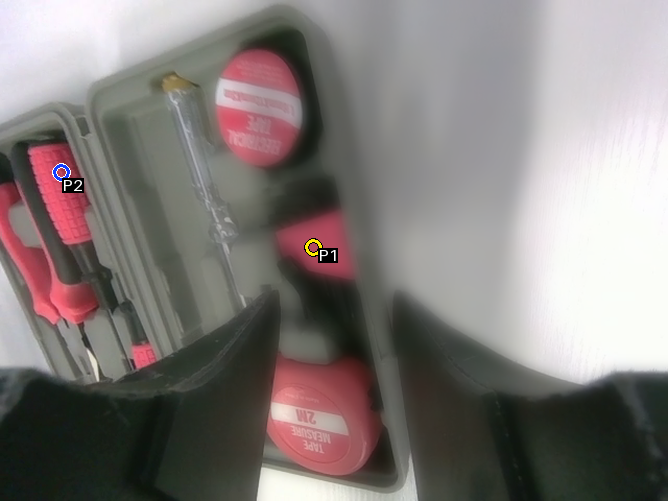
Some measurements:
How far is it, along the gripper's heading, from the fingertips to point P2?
approximately 82 millimetres
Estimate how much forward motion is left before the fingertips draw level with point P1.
approximately 26 millimetres
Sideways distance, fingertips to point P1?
left: 7 millimetres
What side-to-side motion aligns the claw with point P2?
left: 139 millimetres
